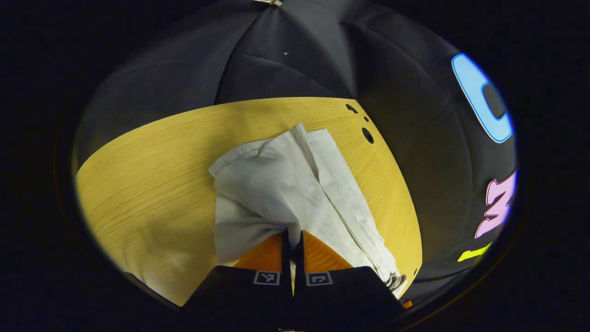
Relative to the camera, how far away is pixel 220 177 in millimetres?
120

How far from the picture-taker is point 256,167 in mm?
137

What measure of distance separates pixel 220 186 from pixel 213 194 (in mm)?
11

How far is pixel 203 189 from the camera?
4.51 inches

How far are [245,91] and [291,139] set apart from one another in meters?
0.32

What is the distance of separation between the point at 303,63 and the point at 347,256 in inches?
19.99

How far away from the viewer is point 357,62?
0.32m

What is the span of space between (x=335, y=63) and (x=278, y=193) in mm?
456

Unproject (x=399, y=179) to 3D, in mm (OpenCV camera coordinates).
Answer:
(345, 41, 393)

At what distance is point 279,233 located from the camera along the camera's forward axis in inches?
4.59

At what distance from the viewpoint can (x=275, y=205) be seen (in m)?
0.13

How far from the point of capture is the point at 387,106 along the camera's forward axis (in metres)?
0.35

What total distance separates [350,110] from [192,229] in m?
0.44

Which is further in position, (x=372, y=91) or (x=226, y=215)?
(x=372, y=91)

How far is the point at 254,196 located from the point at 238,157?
47 mm

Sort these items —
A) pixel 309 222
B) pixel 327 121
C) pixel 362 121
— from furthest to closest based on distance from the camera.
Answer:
pixel 362 121, pixel 327 121, pixel 309 222

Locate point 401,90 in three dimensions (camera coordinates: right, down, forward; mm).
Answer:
(301, -248, 274)

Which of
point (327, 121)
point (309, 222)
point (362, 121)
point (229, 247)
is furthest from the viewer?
point (362, 121)

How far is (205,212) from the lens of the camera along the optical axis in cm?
10.7

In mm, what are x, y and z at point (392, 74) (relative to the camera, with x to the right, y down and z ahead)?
(278, -302, 263)

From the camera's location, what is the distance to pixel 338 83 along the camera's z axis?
38.8 cm

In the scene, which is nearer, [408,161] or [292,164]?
[292,164]

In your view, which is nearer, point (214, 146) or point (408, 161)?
point (214, 146)
